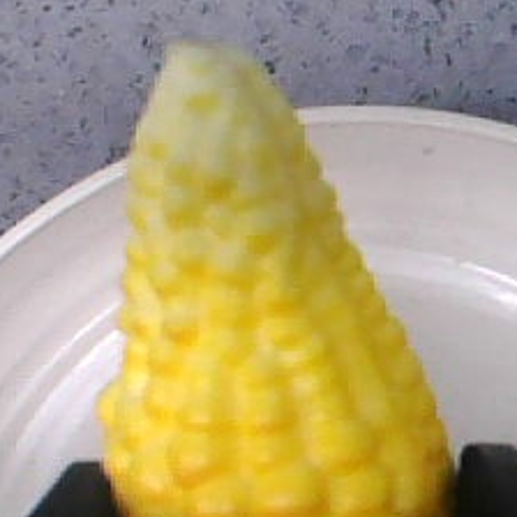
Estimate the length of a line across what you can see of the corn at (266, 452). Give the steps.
True size ≈ 3.3 cm
Edges: (108, 473), (442, 429)
Apparent size = √((442 − 108)² + (473 − 429)²) = 337 px
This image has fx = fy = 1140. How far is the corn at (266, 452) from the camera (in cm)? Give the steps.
Depth = focal length × true size / apparent size = 1140 × 3.3 / 337 = 11.2 cm
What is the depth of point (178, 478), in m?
0.10
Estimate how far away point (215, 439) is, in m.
0.10
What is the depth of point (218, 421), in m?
0.10
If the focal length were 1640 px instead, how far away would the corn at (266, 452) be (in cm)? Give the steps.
Depth = focal length × true size / apparent size = 1640 × 3.3 / 337 = 16.1 cm
